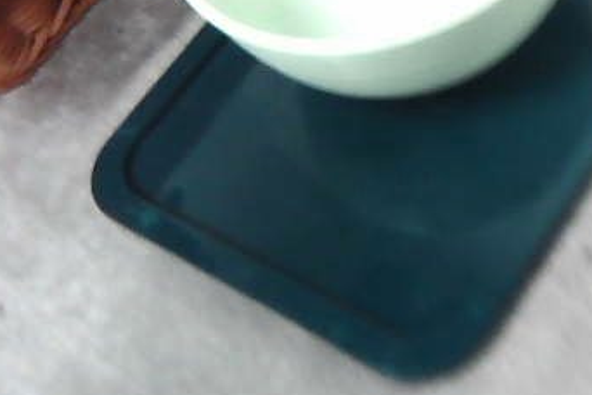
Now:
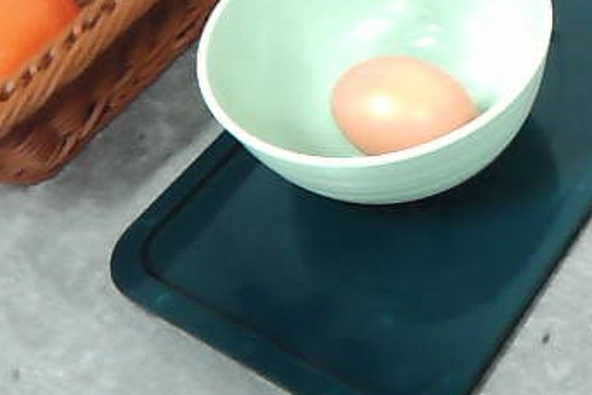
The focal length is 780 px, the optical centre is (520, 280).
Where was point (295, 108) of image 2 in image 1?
out of view
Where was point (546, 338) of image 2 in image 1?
[590, 255]
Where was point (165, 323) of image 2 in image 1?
[156, 247]
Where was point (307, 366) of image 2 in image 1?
[314, 294]
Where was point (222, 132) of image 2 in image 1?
[202, 19]
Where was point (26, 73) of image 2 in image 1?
out of view
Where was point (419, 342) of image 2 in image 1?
[442, 263]
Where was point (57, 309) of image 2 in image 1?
[41, 232]
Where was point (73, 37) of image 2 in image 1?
out of view
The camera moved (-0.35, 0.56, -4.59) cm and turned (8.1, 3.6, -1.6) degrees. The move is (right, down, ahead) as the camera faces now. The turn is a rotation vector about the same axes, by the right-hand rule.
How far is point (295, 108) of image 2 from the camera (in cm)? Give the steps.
In image 1: out of view, so can't triangulate
Depth: about 32.6 cm
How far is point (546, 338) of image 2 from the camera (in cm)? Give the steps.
In image 1: (590, 255)
Lens distortion: small
Without the rotation = (590, 255) rotated by (-8.1, -3.6, 1.6) degrees = (540, 367)
Parallax in y = 367 - 338 = 29 px
Pixels from centre = 367 - 280 = 87 px
Depth = (focal length * move down - pixels from centre * move ahead) / parallax = (780 * 0.56 - 87 * (-4.59)) / 29 = (436.8 - (-399.33)) / 29 = 836.13 / 29 = 28.8 cm
